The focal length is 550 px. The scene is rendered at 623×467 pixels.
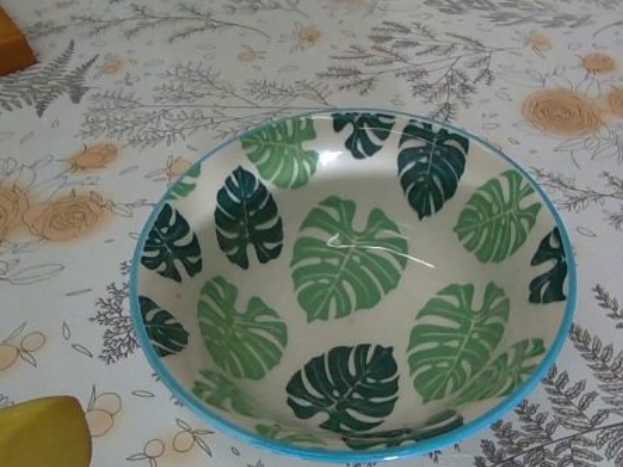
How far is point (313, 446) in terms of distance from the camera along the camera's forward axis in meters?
0.119

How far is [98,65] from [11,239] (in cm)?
13.3

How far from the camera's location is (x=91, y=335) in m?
0.207

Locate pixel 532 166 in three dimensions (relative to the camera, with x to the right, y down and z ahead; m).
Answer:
(0.103, -0.031, 0.246)

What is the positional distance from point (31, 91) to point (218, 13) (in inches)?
4.90

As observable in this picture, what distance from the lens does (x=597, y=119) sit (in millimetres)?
265

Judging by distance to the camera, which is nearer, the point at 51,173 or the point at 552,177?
the point at 552,177

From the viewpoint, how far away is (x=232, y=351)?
0.175 metres

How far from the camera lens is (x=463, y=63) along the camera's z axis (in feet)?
1.001

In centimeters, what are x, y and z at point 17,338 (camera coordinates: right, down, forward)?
(-10.6, 3.8, 20.8)

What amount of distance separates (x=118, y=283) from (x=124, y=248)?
18 millimetres

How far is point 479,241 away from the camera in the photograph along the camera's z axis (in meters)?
0.181

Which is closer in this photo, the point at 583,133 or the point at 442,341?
the point at 442,341

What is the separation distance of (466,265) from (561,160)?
10.0 cm

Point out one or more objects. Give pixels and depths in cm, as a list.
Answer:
- leaf-patterned bowl (351,283): 19.8 cm

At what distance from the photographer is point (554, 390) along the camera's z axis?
177mm

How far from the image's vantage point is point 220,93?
30.1 cm

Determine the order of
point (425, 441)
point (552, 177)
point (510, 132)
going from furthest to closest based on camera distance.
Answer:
1. point (510, 132)
2. point (552, 177)
3. point (425, 441)
